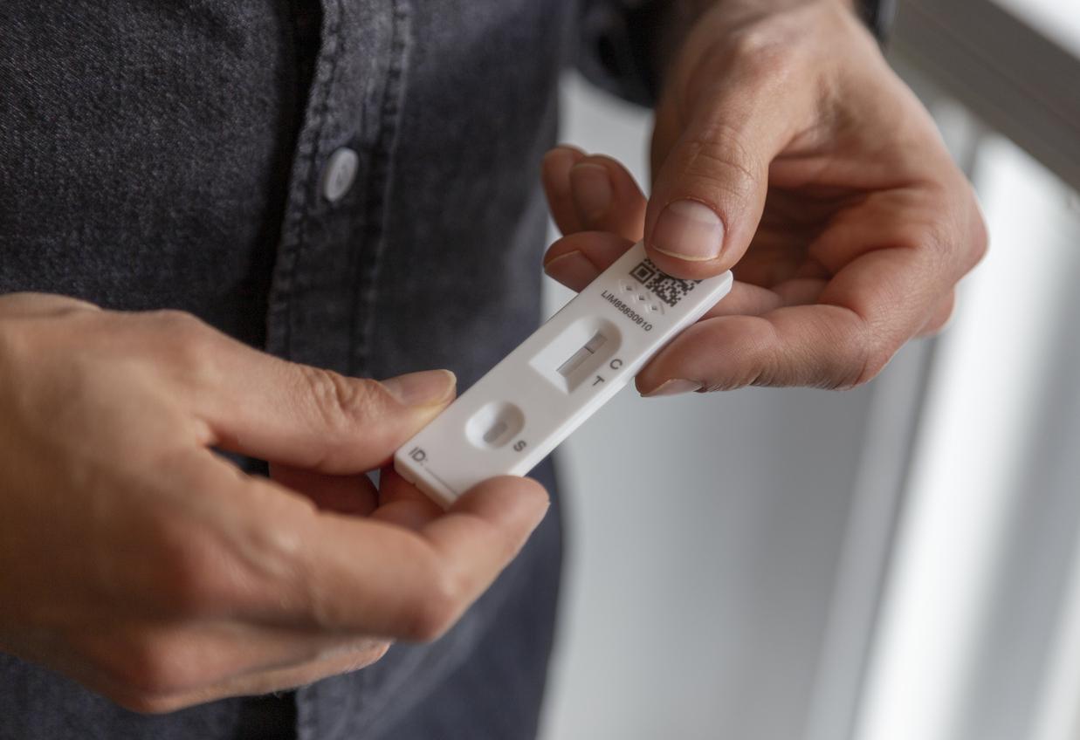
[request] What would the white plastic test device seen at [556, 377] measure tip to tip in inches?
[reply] 2.5 inches.
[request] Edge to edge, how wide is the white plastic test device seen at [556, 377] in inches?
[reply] 0.6 inches.
